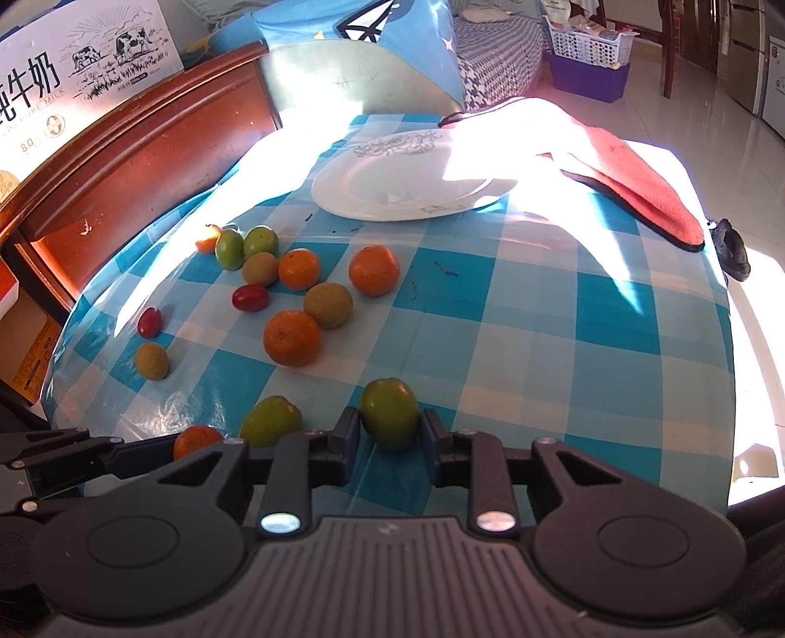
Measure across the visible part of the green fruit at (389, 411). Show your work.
True size ≈ 2.9 cm
Opposite edges: (389, 378), (389, 449)
Size in pixels = 449 − 378 = 71 px
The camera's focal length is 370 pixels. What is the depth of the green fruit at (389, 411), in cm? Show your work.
Distance = focal length × true size ÷ size in pixels = 370 × 2.9 ÷ 71 = 15.1 cm
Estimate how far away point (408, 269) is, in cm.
24.7
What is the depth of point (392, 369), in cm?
20.1
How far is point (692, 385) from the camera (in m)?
0.152
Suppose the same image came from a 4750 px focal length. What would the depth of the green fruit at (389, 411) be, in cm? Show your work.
Distance = focal length × true size ÷ size in pixels = 4750 × 2.9 ÷ 71 = 194.0 cm
